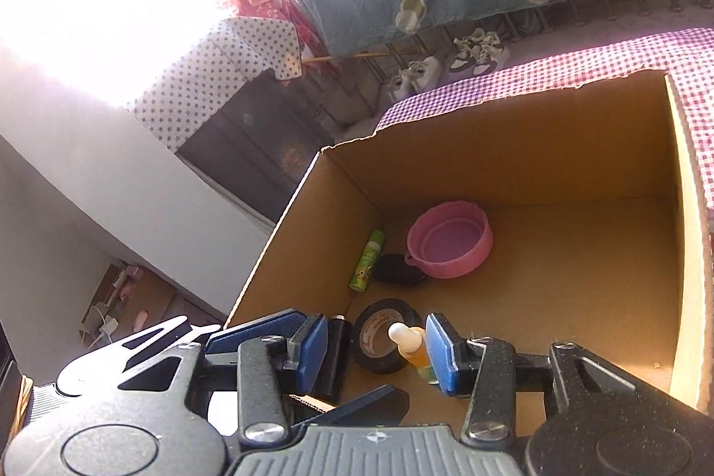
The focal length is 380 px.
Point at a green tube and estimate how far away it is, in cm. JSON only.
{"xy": [365, 260], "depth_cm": 36.0}
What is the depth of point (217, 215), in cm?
98.2
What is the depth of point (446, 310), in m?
0.288
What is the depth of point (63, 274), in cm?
103.1
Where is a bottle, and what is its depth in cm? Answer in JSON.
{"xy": [411, 348], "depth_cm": 18.3}
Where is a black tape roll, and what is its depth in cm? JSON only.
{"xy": [375, 329], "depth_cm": 31.2}
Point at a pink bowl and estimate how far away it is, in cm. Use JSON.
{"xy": [450, 245], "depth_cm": 31.3}
